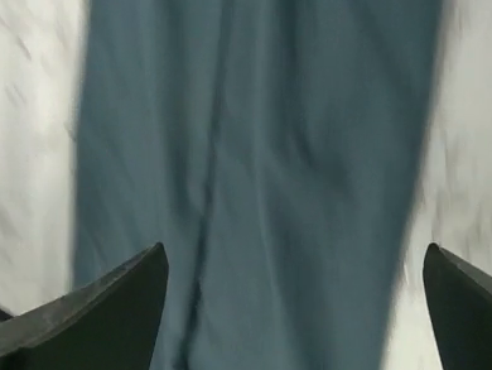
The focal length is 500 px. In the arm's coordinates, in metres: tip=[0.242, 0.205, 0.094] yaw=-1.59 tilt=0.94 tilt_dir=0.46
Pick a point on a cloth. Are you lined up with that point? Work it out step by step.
Cloth: pixel (256, 94)
Going straight down, the gripper lands at: (400, 224)
Gap right in the picture ≈ -0.078 m
Gap up in the picture ≈ 0.064 m
Picture right, in the arm's axes = (cos(yaw), sin(yaw)) = (cos(-1.59), sin(-1.59)) = (-0.019, -1.000)
Picture up, in the arm's axes = (-sin(yaw), cos(yaw)) = (1.000, -0.019)
Move = gap right × picture right + gap up × picture up = -0.078 × (-0.019, -1.000) + 0.064 × (1.000, -0.019) = (0.065, 0.077) m
Target = tip + move = (0.242, 0.205) + (0.065, 0.077) = (0.307, 0.282) m
Length of the move = √(0.065² + 0.077²) = 0.101 m
Lined up (within 0.02 m)? 0.101 ≥ 0.02, so no
